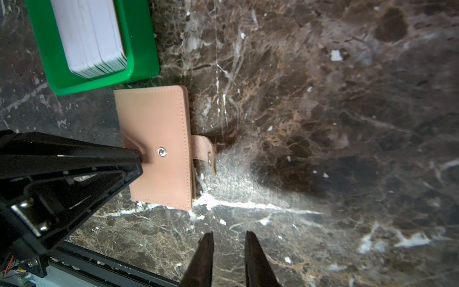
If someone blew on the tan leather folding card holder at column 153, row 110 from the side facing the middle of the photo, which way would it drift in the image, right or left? Left.
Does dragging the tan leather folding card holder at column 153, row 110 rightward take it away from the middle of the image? No.
